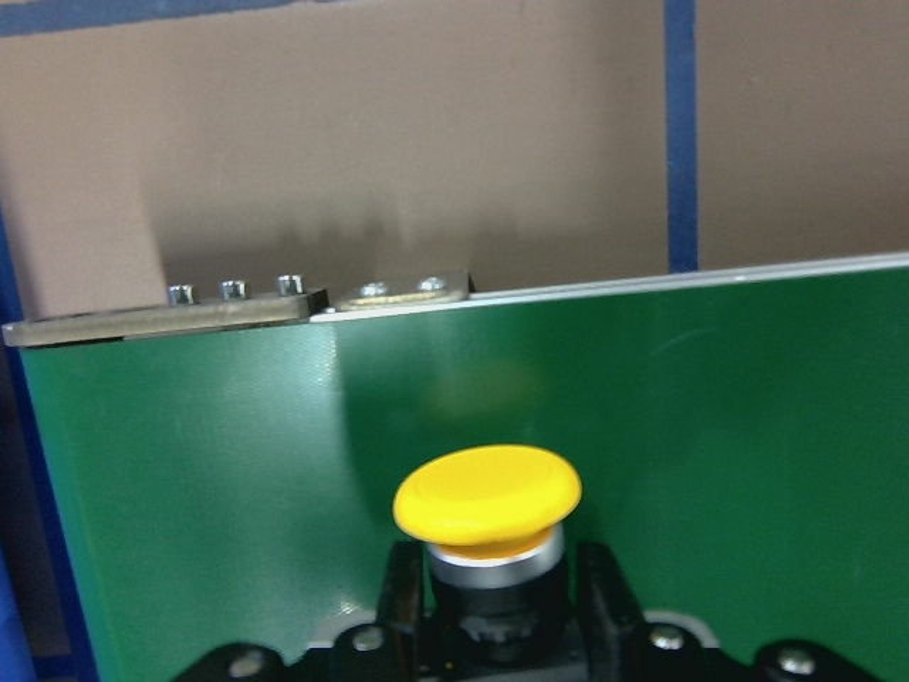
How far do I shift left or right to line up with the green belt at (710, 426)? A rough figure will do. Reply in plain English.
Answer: The arm's lateral step to align the jaws with the green belt at (710, 426) is 5 cm to the right.
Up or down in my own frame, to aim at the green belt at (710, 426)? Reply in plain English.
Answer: Seen from the hand camera, aiming at the green belt at (710, 426) calls for a shift up.
